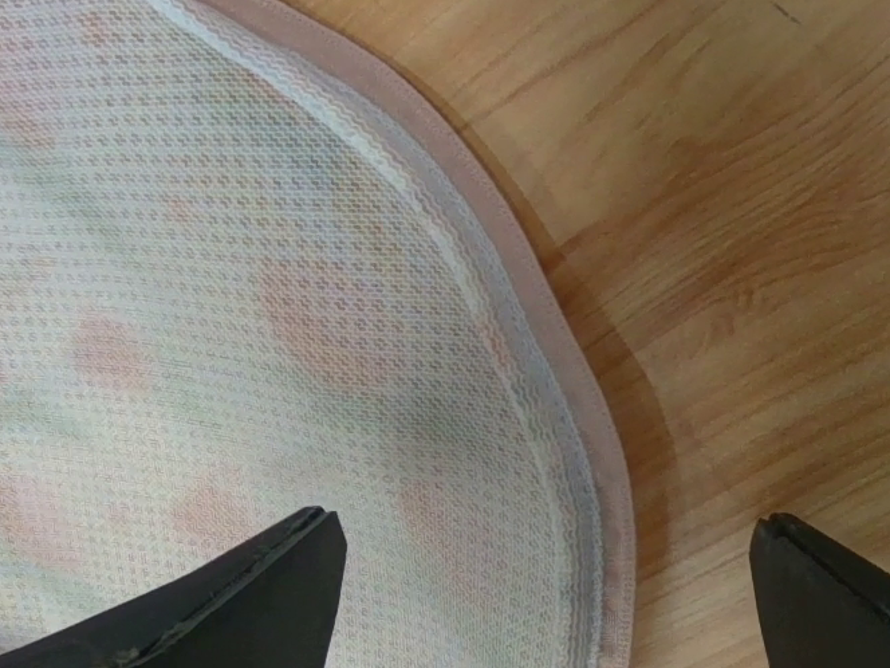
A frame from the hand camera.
Is the pink edging beyond where the jaws end up after a 35 millimetres advance along their pointing direction?
=> Yes.
Which side would I find the pink edging on relative to my fingers, left or right?
=> Left.
